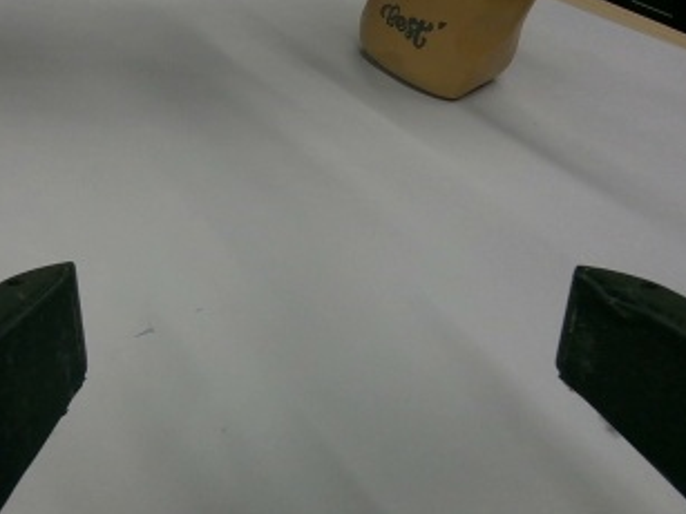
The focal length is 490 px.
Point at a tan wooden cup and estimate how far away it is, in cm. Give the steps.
Pixel: (445, 32)
Edges: (360, 41), (517, 41)
Span in the image = 517 − 360 = 157 px
Real span ≈ 8.1 cm
Distance = focal length × real span ÷ span in the image = 490 × 8.1 ÷ 157 = 25.3 cm
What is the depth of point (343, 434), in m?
0.141
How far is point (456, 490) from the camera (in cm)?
13.3
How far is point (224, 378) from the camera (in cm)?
15.0
